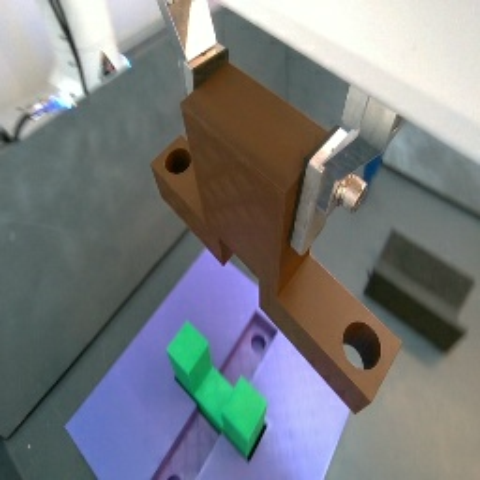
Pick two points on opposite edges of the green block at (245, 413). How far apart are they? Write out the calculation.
Real size ≈ 4.9 cm
Opposite edges: (232, 441), (256, 392)
Apparent size = √((256 - 232)² + (441 - 392)²) = 55 px
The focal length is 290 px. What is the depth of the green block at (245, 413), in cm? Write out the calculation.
Distance = focal length × real size / apparent size = 290 × 4.9 / 55 = 25.8 cm
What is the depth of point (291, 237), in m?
0.15
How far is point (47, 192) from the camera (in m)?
0.37
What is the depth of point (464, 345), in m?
0.40
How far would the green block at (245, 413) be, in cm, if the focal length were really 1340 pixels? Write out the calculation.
Distance = focal length × real size / apparent size = 1340 × 4.9 / 55 = 119.4 cm
